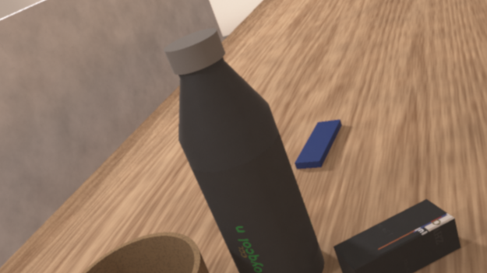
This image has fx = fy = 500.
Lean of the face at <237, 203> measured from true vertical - 0°
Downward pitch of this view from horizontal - 24°
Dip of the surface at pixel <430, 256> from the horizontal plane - 90°
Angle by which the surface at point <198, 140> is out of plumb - 24°
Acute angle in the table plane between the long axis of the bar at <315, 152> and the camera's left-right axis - 66°
